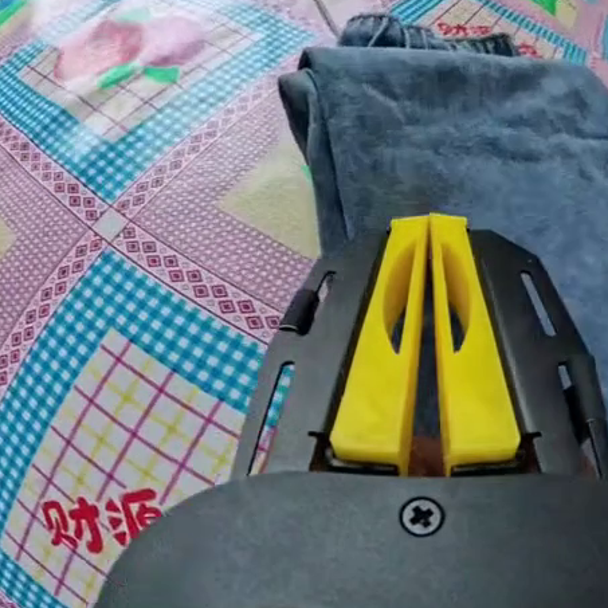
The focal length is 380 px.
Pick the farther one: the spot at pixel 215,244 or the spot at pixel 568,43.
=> The spot at pixel 568,43
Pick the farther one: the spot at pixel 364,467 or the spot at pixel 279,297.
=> The spot at pixel 279,297
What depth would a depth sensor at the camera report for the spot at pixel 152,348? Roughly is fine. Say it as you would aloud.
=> Twenty centimetres
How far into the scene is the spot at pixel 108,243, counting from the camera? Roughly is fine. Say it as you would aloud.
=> Twenty-two centimetres
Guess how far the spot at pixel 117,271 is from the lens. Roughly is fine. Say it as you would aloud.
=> Twenty-one centimetres
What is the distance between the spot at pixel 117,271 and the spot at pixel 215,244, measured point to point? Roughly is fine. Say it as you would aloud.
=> Six centimetres
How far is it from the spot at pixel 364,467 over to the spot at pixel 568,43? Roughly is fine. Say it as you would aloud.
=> Fifty-five centimetres
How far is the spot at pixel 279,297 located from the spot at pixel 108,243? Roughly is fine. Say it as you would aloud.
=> Eleven centimetres
